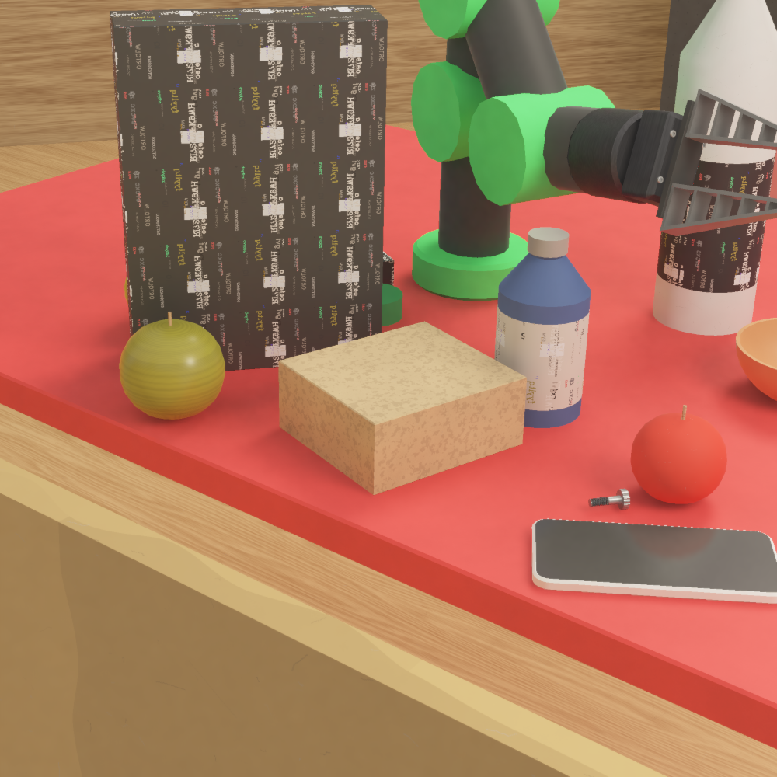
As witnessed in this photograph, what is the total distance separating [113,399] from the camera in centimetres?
111.7

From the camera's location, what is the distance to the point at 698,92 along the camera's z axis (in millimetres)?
1028

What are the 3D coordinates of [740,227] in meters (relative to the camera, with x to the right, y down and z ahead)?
(0.297, -0.136, 1.211)

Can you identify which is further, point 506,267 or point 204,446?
point 506,267

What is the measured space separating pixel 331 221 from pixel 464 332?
7.16 inches

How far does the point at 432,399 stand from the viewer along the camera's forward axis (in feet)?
3.287

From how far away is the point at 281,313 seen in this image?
115.6 centimetres

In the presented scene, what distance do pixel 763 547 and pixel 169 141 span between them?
0.519 m

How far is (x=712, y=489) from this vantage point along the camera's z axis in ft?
3.185

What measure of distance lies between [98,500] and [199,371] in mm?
1243

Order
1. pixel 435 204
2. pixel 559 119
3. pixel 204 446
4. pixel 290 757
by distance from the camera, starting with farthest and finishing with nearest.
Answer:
pixel 435 204 → pixel 559 119 → pixel 204 446 → pixel 290 757

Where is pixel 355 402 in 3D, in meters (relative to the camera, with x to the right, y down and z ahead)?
(-0.023, 0.009, 0.996)

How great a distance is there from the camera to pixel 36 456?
236.5 cm

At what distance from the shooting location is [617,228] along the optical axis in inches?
59.04

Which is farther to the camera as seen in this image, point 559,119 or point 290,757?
point 559,119

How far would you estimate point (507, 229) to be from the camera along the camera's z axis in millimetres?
1326

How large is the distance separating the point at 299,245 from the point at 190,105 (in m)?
0.141
